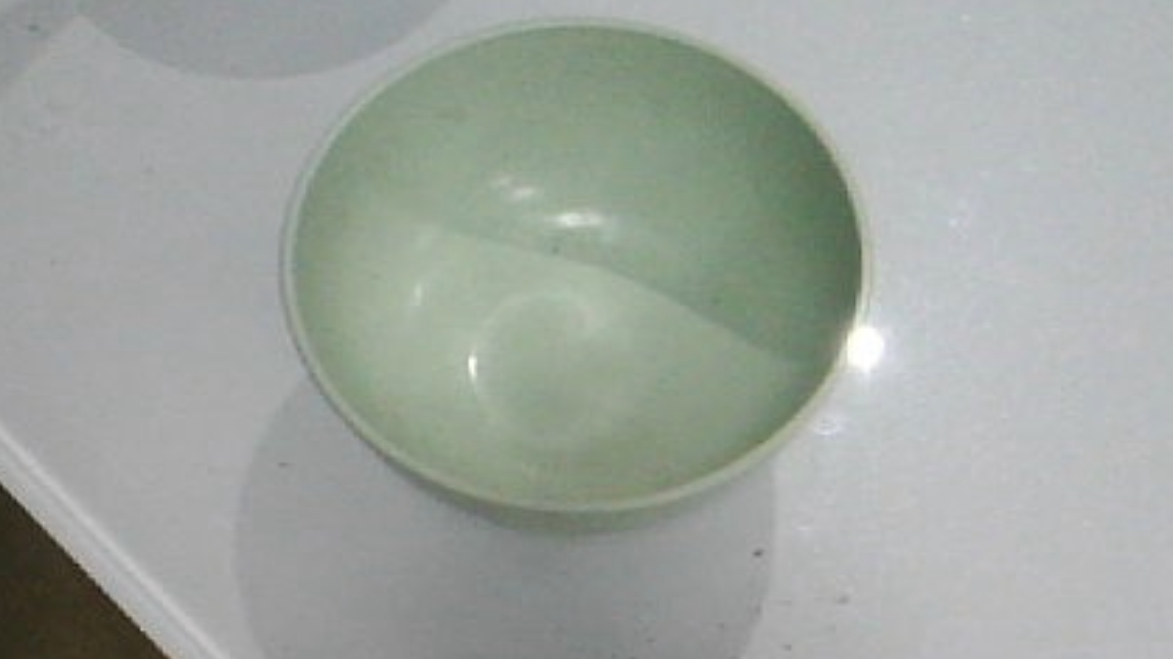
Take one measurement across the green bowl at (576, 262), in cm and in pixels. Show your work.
Physical size ≈ 12.8 cm
Opposite edges: (287, 269), (862, 269)
Size in pixels = 862 - 287 = 575 px
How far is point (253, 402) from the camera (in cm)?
36.5
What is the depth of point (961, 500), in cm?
35.6
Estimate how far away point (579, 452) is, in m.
0.347
